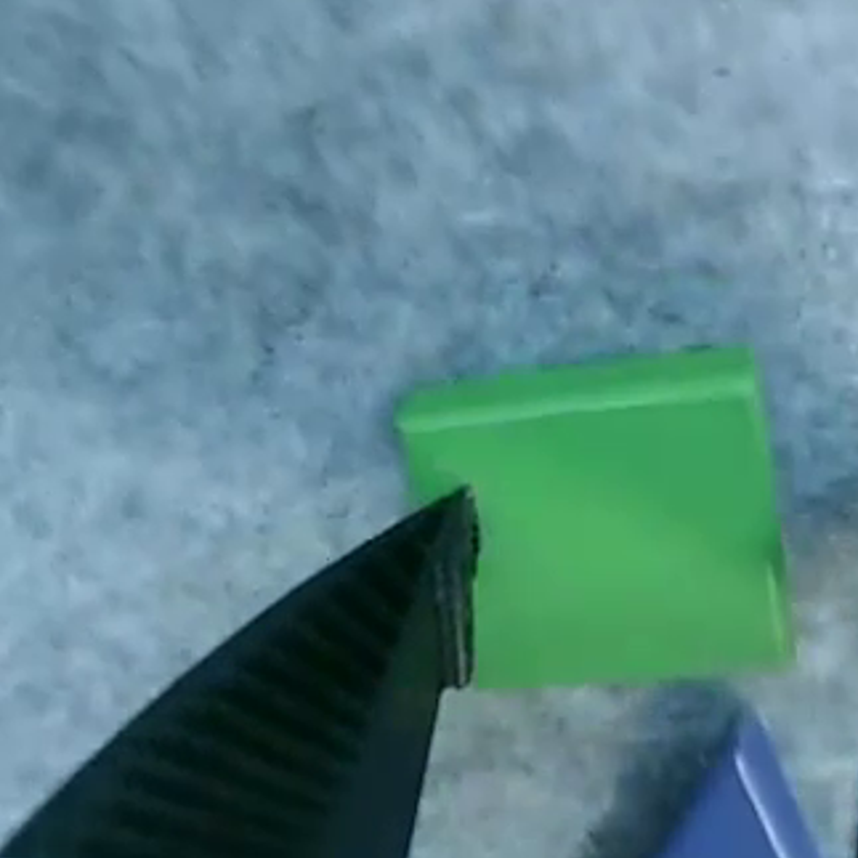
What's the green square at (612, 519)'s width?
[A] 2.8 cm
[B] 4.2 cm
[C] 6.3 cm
A

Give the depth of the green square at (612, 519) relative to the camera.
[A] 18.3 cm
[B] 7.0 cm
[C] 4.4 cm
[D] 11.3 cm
D

